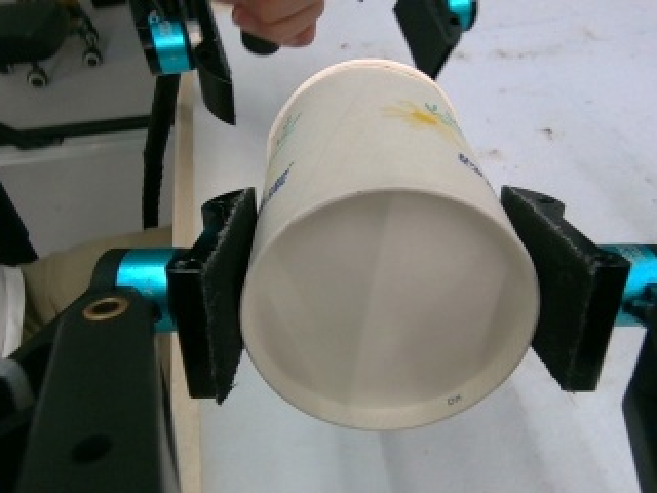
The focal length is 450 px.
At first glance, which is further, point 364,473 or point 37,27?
point 37,27

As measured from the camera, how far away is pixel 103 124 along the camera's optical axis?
138.2 cm

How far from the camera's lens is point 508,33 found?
42.7cm

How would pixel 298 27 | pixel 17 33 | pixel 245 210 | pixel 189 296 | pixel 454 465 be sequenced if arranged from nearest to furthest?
pixel 189 296 < pixel 245 210 < pixel 454 465 < pixel 298 27 < pixel 17 33

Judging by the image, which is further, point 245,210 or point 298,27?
point 298,27

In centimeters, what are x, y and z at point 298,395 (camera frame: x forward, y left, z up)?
(8.7, 0.6, -2.9)

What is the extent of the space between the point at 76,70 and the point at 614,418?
1914 millimetres

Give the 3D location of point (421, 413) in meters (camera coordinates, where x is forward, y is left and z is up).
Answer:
(0.088, -0.019, -0.034)

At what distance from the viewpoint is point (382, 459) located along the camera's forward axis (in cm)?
18.7

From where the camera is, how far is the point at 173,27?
14.2cm

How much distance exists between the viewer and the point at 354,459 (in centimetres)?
18.8

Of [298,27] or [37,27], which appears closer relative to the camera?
[298,27]

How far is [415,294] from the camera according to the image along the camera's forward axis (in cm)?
7.9

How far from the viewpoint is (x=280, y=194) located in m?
0.085

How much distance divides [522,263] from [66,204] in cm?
136.1

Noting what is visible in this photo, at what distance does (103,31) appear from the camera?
183.7cm

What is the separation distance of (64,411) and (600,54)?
1.574ft

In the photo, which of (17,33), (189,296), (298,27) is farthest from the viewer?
(17,33)

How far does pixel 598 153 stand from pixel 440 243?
29.4 cm

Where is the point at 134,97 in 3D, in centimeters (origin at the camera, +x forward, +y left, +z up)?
(149.5, 64.4, 49.5)

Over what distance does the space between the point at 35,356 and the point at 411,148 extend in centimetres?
7.1

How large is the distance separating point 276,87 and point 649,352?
14.26 inches

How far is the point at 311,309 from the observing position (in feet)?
0.263
